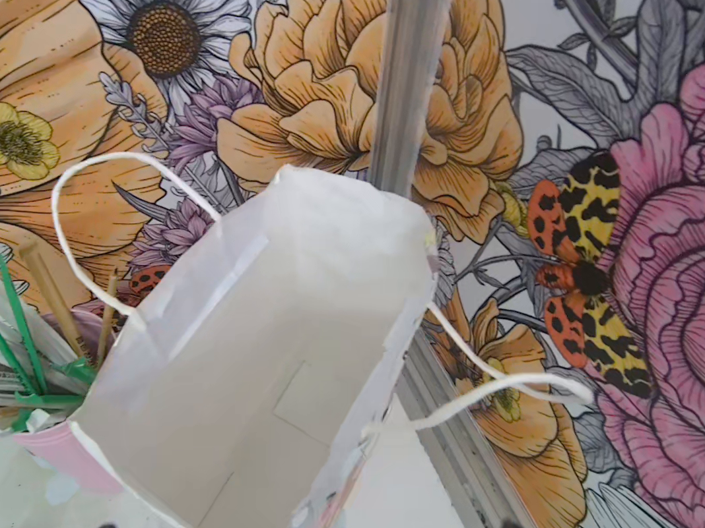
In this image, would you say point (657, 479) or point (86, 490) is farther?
point (86, 490)

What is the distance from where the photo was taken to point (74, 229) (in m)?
0.412

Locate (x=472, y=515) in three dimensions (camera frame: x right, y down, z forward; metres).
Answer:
(0.116, 0.233, 0.435)

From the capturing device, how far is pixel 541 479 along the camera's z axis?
17.38 inches

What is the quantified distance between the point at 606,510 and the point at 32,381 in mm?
472

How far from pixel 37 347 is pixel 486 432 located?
459 millimetres

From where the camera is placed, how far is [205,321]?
28.8cm

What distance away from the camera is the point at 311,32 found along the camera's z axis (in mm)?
396

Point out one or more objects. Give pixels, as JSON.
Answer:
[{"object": "bag", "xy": [255, 369]}]

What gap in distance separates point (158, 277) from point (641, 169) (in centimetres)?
46.4

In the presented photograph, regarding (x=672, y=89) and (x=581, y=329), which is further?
(x=581, y=329)

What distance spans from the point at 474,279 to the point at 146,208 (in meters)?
0.339

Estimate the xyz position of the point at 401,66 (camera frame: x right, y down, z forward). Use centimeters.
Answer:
(4.2, -16.7, 42.7)

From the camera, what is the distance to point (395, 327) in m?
0.247

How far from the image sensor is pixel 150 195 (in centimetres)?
42.9

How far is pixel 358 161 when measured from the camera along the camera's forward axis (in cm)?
52.6

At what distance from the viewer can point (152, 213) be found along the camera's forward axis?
44.3cm
